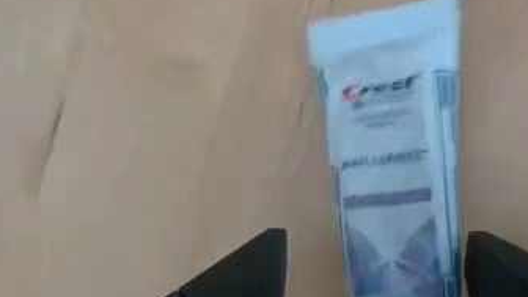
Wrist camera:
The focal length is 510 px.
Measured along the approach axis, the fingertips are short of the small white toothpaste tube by 9 mm.
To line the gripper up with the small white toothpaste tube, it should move 2 mm to the left and 40 mm up.
